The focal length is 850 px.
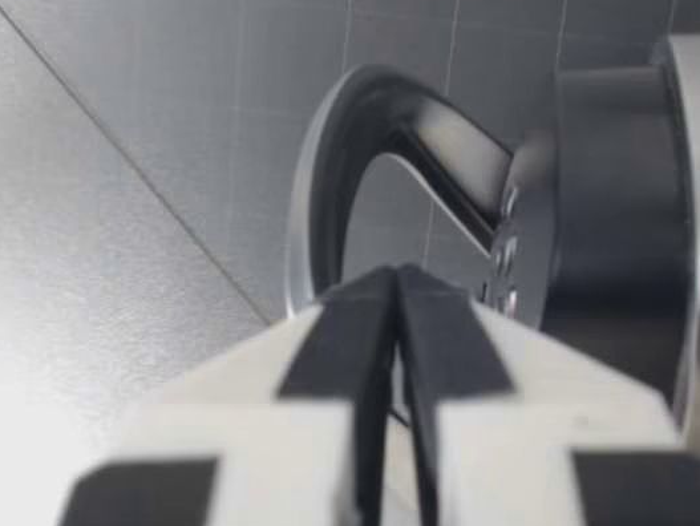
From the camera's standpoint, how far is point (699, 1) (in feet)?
1.21

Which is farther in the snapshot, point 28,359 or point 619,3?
point 28,359

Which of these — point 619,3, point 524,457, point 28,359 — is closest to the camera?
point 524,457

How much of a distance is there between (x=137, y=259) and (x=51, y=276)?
5.0 centimetres

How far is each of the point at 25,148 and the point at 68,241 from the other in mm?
51

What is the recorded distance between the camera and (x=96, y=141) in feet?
1.40

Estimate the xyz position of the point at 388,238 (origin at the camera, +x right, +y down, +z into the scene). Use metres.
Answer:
(0.019, -0.012, 0.408)

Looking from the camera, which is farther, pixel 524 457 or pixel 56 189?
pixel 56 189

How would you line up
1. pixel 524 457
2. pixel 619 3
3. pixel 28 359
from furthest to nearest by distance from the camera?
pixel 28 359, pixel 619 3, pixel 524 457

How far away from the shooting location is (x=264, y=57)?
15.64 inches

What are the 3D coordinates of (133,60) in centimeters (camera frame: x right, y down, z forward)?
(-10.3, -9.6, 40.8)

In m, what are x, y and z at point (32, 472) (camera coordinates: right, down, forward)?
(-0.179, 0.118, 0.491)

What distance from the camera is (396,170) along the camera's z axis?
1.316ft

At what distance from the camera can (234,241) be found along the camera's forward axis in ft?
1.39

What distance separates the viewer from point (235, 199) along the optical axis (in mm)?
416

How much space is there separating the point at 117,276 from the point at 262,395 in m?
0.39

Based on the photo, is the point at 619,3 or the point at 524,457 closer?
the point at 524,457

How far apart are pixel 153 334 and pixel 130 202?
2.76 inches

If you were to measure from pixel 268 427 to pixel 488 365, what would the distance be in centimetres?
2.3

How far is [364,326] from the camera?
0.09 m

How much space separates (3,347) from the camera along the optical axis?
1.545 ft

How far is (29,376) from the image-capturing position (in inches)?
18.61
